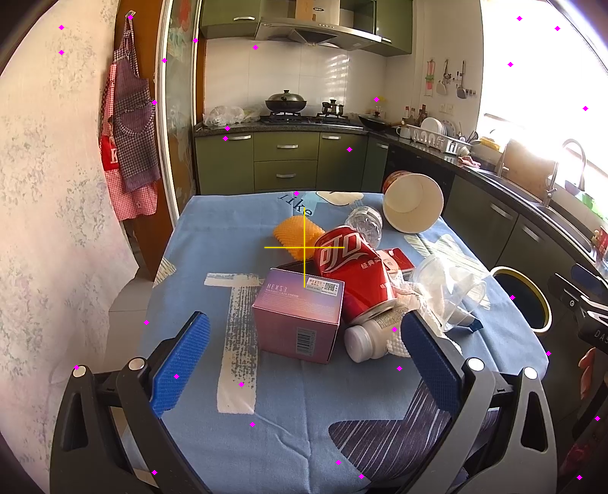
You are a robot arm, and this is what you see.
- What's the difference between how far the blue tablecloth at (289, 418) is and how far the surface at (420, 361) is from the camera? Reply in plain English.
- With the surface at (420, 361) set to zero depth, the blue tablecloth at (289, 418) sits at 3.7in.
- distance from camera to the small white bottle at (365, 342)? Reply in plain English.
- In this image, the depth of the small white bottle at (365, 342) is roughly 8.3in.
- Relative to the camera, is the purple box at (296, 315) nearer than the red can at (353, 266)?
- Yep.
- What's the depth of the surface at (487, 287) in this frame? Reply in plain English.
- The surface at (487, 287) has a depth from the camera of 13.0in.
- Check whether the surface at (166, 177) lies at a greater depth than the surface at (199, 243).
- Yep.
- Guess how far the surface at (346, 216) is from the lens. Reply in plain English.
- The distance between the lens and the surface at (346, 216) is 20.0in.
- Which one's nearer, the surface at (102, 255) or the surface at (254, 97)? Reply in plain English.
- Of the surface at (102, 255) and the surface at (254, 97), the shallower in depth is the surface at (102, 255).
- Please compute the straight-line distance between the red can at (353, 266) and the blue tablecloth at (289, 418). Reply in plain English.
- A string stretched from the red can at (353, 266) to the blue tablecloth at (289, 418) would measure 6.9in.
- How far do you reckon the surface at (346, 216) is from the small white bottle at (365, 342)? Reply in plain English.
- distance from the surface at (346, 216) to the small white bottle at (365, 342) is roughly 13.4in
